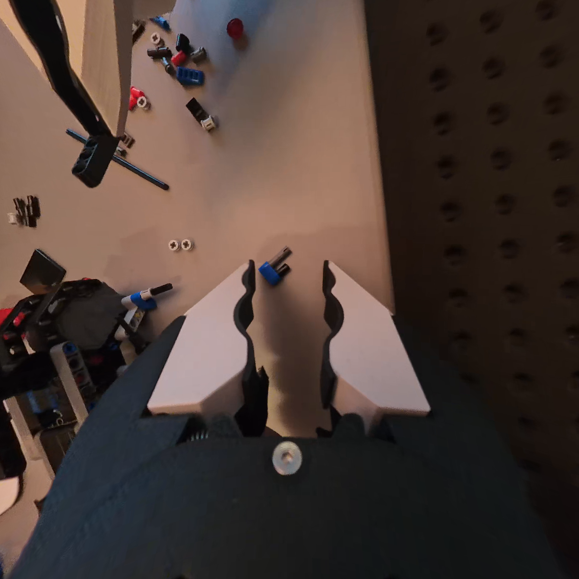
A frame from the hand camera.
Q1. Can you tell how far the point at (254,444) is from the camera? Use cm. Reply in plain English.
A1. Relative to the camera, the point at (254,444) sits at a depth of 5.1 cm.

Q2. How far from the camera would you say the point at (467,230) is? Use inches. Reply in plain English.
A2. The point at (467,230) is at a depth of 4.7 in.

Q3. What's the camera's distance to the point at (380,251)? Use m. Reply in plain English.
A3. From where the picture was taken, the point at (380,251) is about 0.148 m away.

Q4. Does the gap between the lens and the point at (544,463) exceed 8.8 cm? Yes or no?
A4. yes

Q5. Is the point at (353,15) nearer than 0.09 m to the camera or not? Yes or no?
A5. no

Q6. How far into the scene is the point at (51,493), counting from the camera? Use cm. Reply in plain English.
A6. Measured from the camera, the point at (51,493) is 4.7 cm away.

